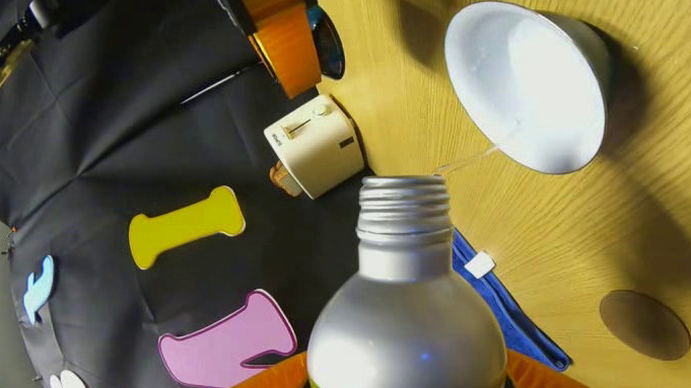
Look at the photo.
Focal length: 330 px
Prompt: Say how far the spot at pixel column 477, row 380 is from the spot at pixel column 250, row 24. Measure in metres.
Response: 0.165 m

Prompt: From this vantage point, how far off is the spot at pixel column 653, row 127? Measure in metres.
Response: 0.087 m

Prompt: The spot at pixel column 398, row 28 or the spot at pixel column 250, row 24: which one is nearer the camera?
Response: the spot at pixel column 250, row 24

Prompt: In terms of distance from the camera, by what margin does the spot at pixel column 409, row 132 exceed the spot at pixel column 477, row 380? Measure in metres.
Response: 0.342 m

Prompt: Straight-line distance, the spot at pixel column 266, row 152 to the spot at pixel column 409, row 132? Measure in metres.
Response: 0.513 m

